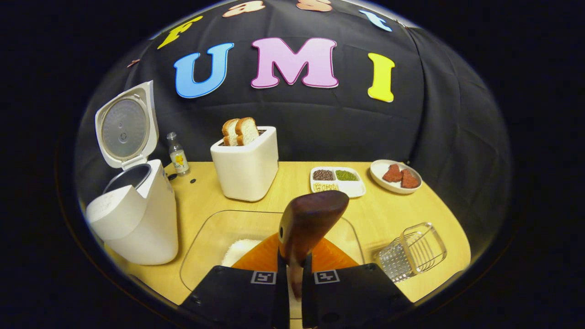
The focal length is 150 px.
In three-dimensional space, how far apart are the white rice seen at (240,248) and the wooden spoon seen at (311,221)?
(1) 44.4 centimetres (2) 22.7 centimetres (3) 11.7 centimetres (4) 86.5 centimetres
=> 2
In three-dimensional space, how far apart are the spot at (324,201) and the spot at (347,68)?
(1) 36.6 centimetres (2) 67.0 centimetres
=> 2
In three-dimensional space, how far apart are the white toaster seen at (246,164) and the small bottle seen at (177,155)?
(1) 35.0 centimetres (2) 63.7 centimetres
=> 1
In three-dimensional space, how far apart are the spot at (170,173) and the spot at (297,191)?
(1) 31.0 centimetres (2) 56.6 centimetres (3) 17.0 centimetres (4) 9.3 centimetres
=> 2
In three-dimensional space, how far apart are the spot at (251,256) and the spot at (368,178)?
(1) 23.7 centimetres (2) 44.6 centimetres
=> 2
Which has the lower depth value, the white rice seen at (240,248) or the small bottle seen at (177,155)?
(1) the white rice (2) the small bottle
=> 1
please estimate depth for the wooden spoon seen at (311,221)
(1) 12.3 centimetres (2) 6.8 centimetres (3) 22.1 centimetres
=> 2
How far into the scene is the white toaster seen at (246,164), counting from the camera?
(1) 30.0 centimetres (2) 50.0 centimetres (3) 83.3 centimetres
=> 1
